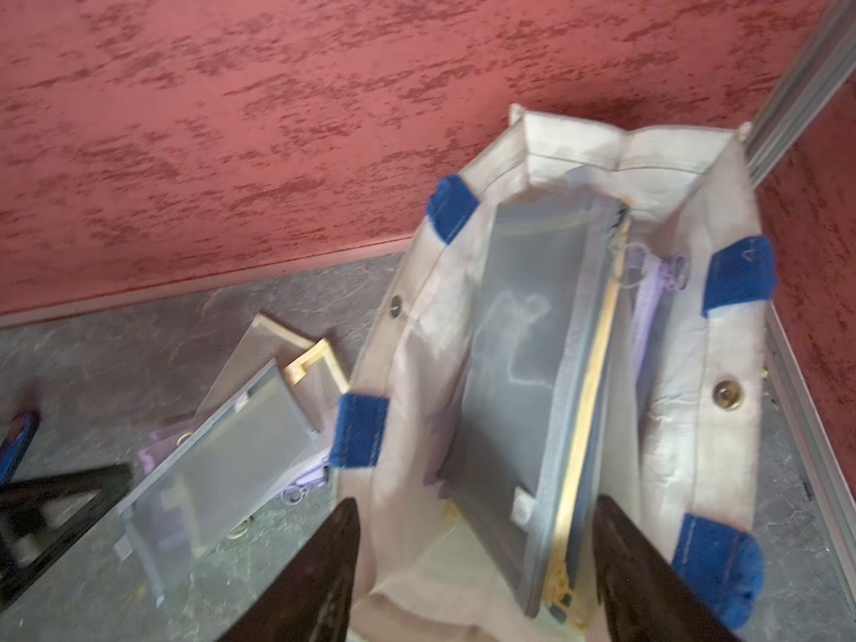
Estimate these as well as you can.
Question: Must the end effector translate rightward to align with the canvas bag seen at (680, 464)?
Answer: Yes

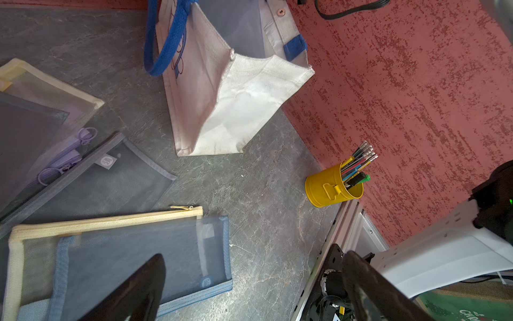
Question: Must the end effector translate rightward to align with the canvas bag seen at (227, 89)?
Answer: No

